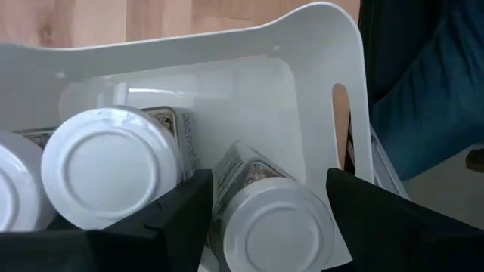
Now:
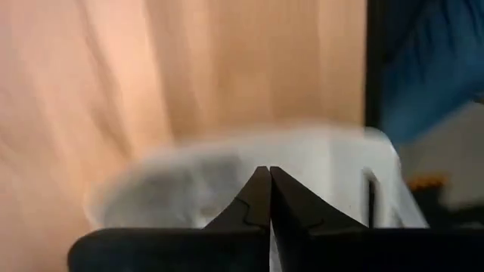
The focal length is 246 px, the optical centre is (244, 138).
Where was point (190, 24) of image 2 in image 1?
out of view
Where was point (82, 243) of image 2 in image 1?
on the gripper
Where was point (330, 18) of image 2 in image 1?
out of view
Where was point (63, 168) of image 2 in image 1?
out of view
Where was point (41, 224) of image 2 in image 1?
out of view
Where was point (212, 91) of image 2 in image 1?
[184, 29]
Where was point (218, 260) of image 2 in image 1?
on the gripper
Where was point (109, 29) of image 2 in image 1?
out of view
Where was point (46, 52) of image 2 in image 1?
out of view
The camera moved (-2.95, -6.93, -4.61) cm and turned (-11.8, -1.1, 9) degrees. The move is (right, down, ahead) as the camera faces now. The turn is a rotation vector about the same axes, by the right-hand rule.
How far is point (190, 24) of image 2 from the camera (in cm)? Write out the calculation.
Same point in image 1: out of view, so can't triangulate
Estimated depth ≈ 19.2 cm
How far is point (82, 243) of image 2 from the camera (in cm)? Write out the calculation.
Same point in image 1: it moves with the camera, so can't triangulate
Estimated depth ≈ 3.5 cm
